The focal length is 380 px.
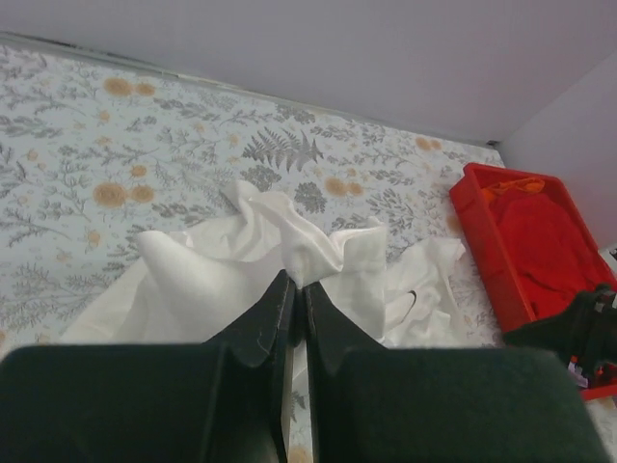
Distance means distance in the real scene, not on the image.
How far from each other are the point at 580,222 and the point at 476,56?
0.410 m

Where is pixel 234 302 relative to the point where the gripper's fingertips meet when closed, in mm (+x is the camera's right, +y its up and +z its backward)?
(-33, -17, -47)

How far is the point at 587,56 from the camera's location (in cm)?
76.2

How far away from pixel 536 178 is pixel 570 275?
0.713 ft

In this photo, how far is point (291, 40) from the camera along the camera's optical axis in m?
0.652

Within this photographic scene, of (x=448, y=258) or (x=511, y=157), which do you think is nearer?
(x=448, y=258)

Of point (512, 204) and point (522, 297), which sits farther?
point (512, 204)

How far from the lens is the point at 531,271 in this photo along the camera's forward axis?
2.205ft

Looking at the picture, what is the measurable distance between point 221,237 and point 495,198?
576 millimetres

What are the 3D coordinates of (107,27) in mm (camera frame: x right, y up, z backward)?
(-306, 329, -592)

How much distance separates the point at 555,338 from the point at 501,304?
22.5cm

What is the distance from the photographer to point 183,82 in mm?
650

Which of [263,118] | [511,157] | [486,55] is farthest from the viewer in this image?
[511,157]

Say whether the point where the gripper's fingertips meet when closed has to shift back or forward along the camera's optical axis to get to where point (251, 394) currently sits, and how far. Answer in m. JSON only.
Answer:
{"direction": "back", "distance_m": 0.103}

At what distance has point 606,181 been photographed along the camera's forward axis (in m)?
0.765

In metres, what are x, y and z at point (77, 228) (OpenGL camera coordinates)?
(-0.277, 0.009, -0.466)

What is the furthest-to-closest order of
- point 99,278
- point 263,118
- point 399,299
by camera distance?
point 263,118 > point 399,299 > point 99,278

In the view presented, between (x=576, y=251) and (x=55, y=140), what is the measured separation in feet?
3.004

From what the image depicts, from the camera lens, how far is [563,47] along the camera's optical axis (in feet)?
2.406

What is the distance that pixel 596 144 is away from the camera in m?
0.785

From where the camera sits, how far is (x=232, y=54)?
0.660 metres

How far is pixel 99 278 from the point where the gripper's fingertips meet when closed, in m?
0.384

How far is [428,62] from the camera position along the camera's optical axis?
725 mm

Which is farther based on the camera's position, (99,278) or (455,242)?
(455,242)

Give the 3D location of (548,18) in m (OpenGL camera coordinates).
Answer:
(0.446, 0.390, -0.673)

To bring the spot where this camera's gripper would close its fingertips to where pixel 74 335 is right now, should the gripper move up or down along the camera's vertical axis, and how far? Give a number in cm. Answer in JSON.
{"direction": "down", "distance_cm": 9.1}

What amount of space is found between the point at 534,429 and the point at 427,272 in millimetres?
664
